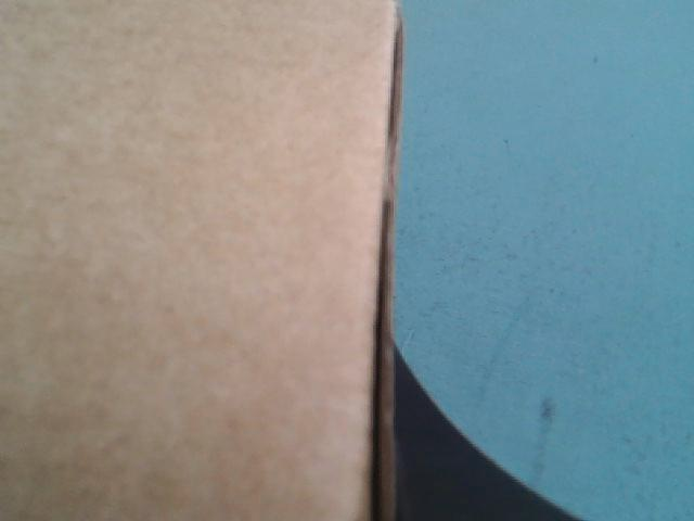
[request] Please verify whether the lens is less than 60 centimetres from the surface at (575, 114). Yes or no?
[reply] Yes.
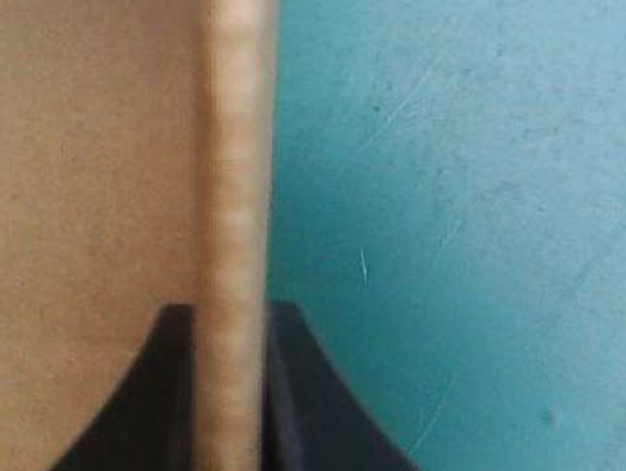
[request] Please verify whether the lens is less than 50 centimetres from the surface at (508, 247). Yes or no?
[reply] Yes.
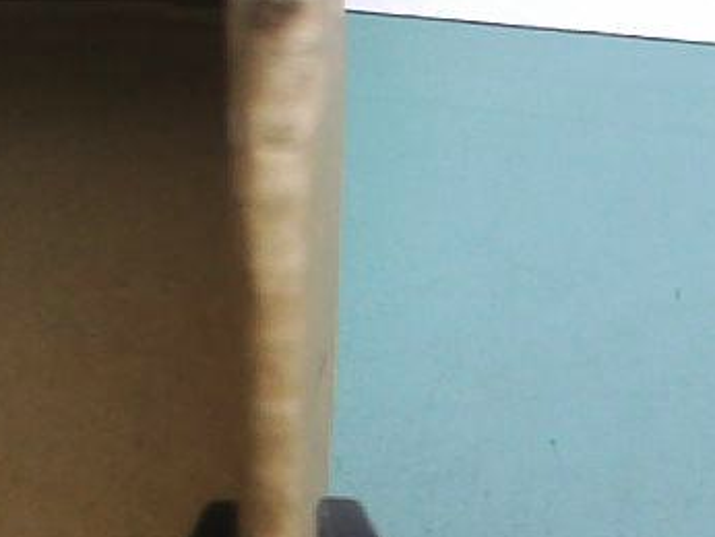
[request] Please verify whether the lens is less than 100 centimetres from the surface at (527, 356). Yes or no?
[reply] Yes.
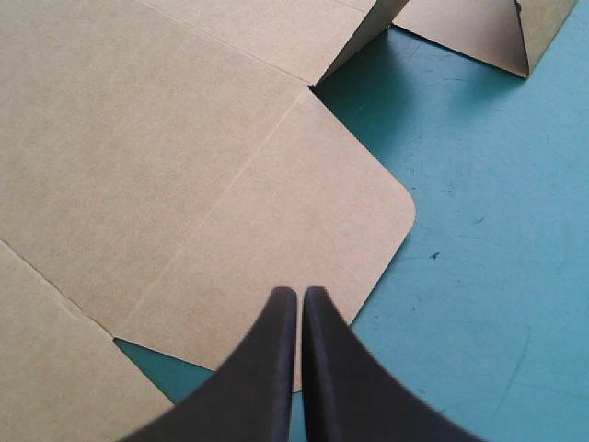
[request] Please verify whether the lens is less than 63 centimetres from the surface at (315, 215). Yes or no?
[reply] Yes.
